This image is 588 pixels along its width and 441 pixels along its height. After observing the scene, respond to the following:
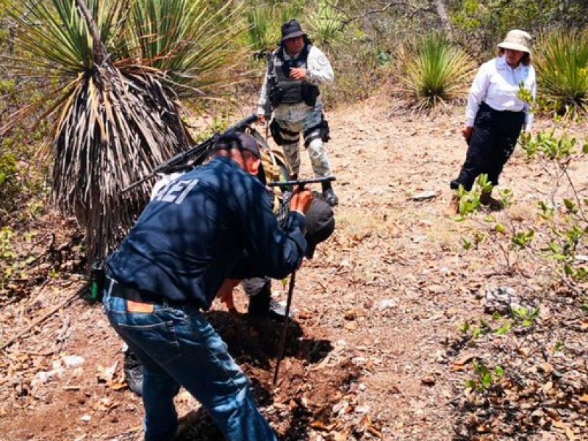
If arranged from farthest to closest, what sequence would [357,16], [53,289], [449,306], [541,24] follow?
1. [357,16]
2. [541,24]
3. [53,289]
4. [449,306]

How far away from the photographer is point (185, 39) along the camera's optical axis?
4.36 m

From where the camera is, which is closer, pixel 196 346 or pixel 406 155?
pixel 196 346

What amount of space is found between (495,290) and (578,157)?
362 centimetres

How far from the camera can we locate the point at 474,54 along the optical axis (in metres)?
10.1

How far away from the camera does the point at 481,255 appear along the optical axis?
4754mm

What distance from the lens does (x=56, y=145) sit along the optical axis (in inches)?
168

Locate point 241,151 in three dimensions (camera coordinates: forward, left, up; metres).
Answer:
(2.81, 0.25, 0.33)

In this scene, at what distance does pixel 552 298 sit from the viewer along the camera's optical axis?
3924 millimetres

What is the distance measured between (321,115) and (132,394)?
3.31 m

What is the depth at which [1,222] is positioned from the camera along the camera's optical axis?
633cm

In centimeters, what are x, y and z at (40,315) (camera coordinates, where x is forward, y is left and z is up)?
(479, 203, -76)

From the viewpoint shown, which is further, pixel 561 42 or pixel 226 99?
pixel 561 42

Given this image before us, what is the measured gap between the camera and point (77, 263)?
17.6ft

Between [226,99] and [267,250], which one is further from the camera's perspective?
[226,99]

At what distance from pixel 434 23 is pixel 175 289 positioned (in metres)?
10.5

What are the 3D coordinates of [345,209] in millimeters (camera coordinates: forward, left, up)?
(6203, -529, 110)

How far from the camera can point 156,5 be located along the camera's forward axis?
4.21 metres

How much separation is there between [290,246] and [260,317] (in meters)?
1.53

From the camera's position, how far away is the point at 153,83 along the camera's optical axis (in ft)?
14.2

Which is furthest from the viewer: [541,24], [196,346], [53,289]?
[541,24]

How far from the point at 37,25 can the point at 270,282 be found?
2407 millimetres

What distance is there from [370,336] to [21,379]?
7.85 ft
